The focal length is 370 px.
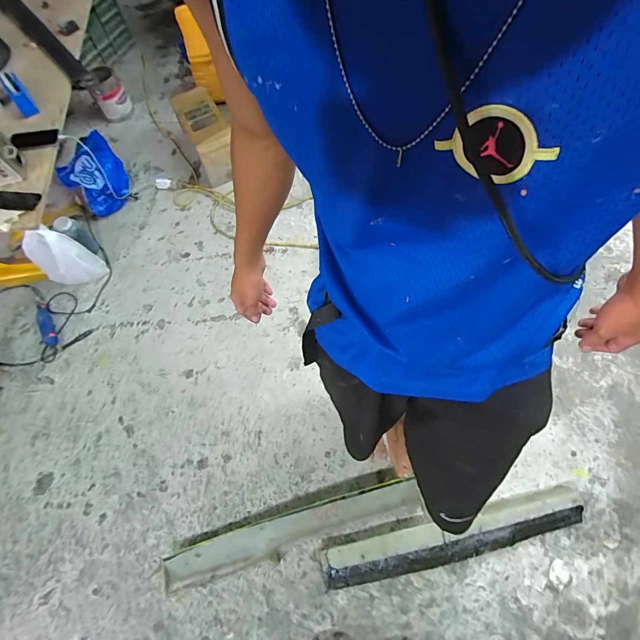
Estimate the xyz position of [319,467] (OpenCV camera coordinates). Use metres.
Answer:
(-0.004, 0.472, 1.191)

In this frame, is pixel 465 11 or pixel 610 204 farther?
pixel 610 204

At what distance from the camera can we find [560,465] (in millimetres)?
1183

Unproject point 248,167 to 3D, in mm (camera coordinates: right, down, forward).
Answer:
(-97, -205, 485)

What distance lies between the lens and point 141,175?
63.95 inches

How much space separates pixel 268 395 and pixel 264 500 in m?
0.324

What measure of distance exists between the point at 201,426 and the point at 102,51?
1892 mm

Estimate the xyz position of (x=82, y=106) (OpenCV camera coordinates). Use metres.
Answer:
(-1.104, -0.990, 1.656)

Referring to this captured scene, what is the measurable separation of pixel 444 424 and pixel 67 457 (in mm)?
1238

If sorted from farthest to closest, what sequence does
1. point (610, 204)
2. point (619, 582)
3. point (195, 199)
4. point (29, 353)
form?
point (195, 199)
point (29, 353)
point (619, 582)
point (610, 204)

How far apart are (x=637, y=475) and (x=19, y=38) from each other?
2.645 m

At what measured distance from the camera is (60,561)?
108.1cm

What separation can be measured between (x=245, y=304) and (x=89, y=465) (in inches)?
36.88

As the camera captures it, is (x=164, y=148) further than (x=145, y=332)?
Yes

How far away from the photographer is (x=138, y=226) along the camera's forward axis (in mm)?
1534

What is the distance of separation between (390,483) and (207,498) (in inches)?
22.23

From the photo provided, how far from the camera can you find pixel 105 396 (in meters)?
1.277

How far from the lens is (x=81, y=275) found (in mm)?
1387

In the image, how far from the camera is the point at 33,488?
1.159 m

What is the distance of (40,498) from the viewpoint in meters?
1.143

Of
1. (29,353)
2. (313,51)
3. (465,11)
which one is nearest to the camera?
(465,11)

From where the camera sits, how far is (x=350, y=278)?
1.315 ft

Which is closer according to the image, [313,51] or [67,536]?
[313,51]
